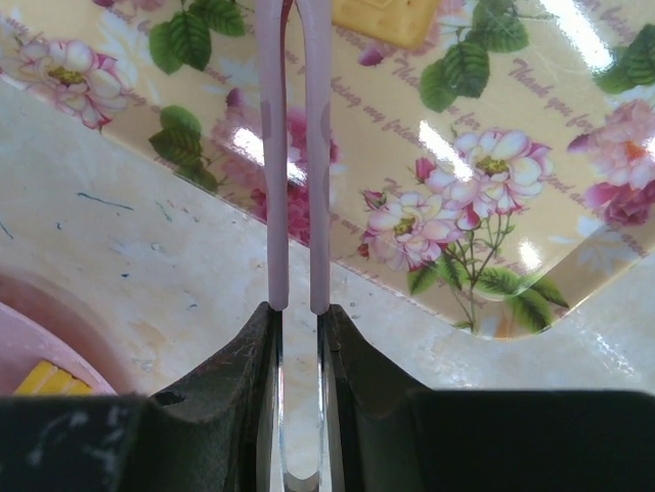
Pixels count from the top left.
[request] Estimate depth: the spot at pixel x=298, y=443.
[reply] I'd estimate 26.7cm.
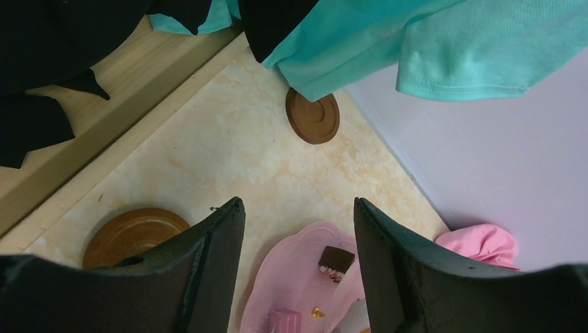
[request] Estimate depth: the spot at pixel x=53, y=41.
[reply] I'd estimate 18.1cm.
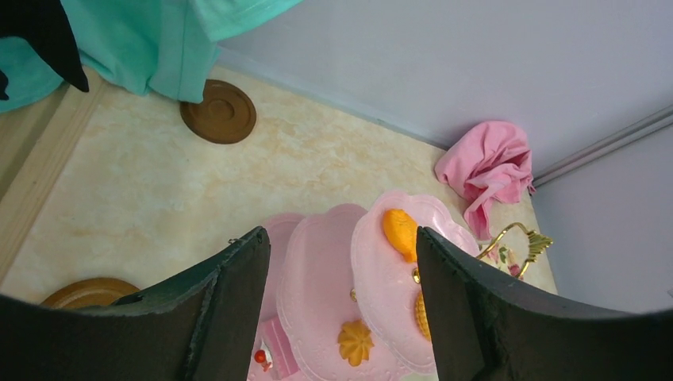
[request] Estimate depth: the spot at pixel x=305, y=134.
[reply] I'd estimate 58.4cm.
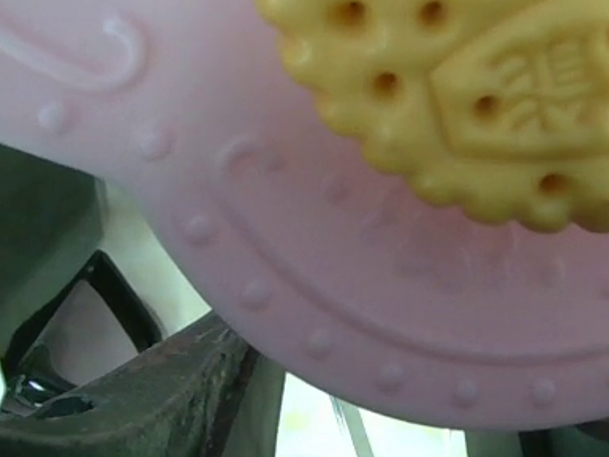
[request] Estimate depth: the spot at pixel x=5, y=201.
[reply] I'd estimate 23.2cm.
